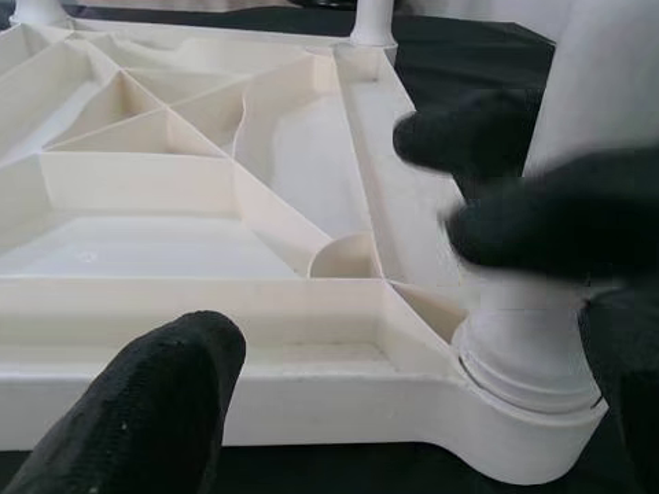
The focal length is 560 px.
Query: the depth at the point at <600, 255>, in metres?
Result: approx. 0.113m
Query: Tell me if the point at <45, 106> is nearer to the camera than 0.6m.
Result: yes
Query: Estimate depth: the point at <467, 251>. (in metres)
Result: approx. 0.122m
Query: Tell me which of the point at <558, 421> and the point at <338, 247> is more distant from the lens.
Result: the point at <338, 247>
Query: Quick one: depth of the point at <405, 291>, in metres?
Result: approx. 0.224m
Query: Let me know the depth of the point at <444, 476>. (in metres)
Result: approx. 0.200m
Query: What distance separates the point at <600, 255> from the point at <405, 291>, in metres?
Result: approx. 0.115m
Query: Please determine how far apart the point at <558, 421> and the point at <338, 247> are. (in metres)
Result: approx. 0.114m
